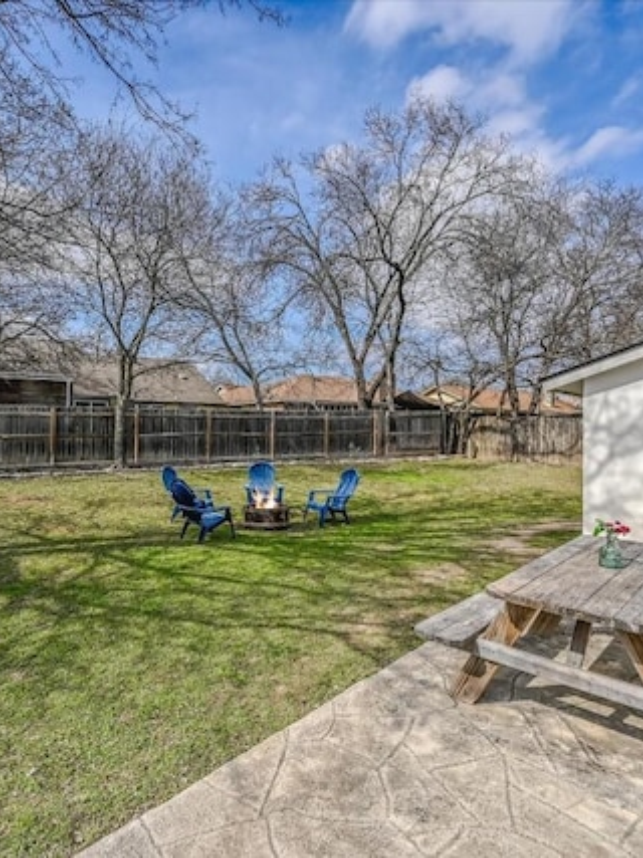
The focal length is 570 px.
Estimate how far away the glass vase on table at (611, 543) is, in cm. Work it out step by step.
Opposite edges: (611, 520), (611, 568)
Actual span ≈ 29.2 cm
Span in the image = 568 − 520 = 48 px
Depth = focal length × actual span ÷ span in the image = 570 × 29.2 ÷ 48 = 346.8 cm
